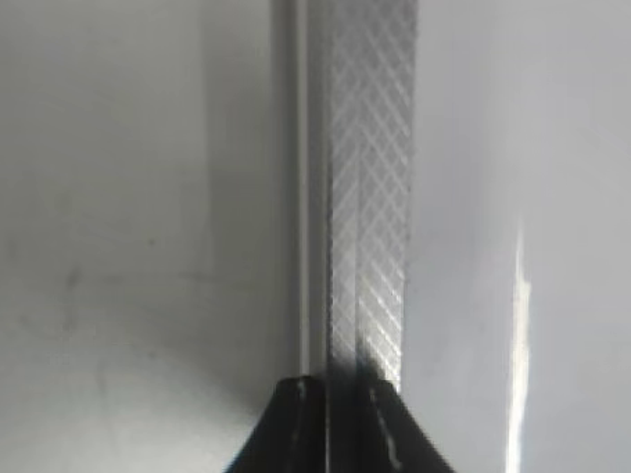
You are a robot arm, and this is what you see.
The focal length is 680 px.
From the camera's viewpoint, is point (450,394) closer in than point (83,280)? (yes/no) No.
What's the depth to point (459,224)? 12.9 centimetres.
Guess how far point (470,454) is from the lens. 14.6 centimetres.
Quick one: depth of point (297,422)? 9.8 centimetres.
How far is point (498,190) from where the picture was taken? 13.0 centimetres.
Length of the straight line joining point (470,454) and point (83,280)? 8.8 centimetres.
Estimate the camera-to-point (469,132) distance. 12.4 centimetres.
